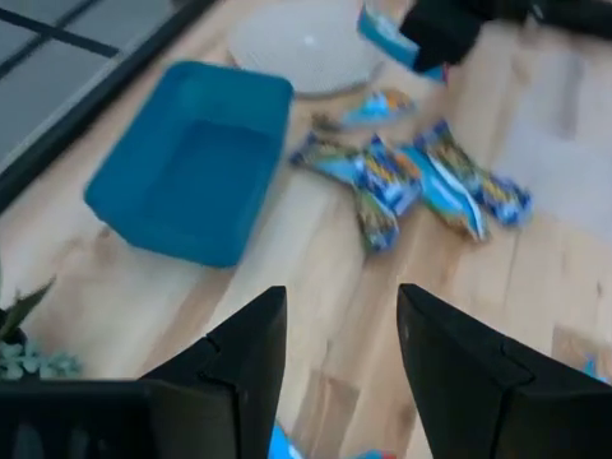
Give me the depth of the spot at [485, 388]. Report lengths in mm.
I'd estimate 63 millimeters.
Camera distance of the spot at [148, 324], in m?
I'd say 0.330 meters.
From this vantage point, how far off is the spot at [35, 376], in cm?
Somewhere near 26.1 centimeters.
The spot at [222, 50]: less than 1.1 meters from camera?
Yes.
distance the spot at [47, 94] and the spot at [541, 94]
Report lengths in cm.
About 184.3 centimeters apart.
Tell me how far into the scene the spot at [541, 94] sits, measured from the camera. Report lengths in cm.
The camera is 49.6 centimeters from the spot at [541, 94].
